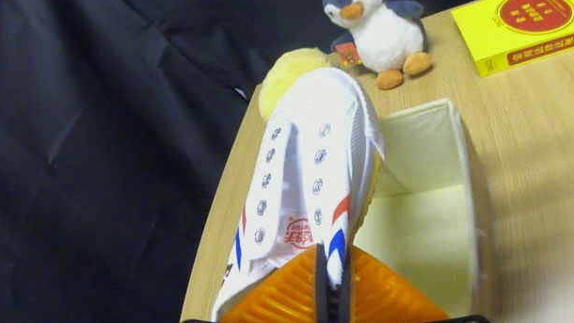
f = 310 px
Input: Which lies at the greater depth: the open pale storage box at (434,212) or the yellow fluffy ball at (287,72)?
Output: The yellow fluffy ball.
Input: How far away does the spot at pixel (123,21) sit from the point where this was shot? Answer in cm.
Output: About 76.8 cm.
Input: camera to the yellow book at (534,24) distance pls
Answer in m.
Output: About 0.306 m.
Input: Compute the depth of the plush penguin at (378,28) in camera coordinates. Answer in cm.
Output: About 42.3 cm.
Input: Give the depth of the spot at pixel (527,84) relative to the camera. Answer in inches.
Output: About 12.4 in.
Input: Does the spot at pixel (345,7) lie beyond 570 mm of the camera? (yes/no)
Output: No.
